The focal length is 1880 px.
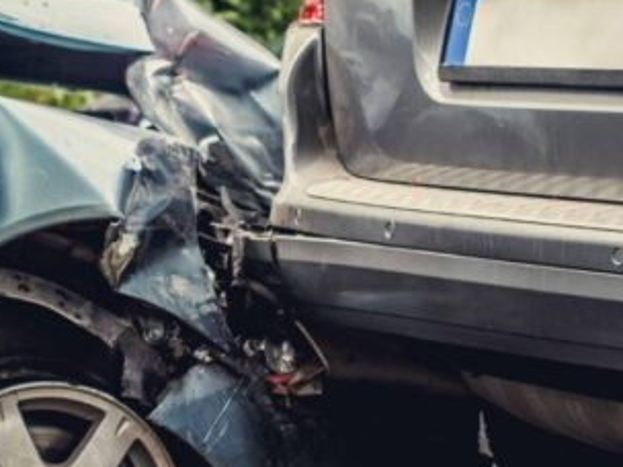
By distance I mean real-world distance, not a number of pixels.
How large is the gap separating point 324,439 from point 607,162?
2.69 feet

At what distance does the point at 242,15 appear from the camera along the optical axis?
15850mm

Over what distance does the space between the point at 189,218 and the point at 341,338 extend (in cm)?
36

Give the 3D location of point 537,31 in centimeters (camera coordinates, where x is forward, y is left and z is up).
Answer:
(309, -37, 33)

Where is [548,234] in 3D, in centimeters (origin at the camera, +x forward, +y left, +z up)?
(295, -36, 0)

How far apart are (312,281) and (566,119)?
52 centimetres

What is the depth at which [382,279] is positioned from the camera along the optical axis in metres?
3.15

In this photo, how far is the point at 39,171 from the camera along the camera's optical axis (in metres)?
3.31

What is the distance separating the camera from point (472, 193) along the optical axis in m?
3.15

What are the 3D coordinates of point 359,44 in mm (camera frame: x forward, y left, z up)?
(3349, -85, 336)

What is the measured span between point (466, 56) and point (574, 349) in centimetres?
56

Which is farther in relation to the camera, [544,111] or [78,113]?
[78,113]

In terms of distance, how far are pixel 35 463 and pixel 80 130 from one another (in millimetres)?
607

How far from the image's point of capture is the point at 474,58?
125 inches

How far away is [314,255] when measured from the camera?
128 inches

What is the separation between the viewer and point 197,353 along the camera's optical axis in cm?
342

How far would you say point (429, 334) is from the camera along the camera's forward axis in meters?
3.12

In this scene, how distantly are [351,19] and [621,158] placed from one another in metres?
0.63

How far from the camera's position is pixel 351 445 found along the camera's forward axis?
3.52 meters
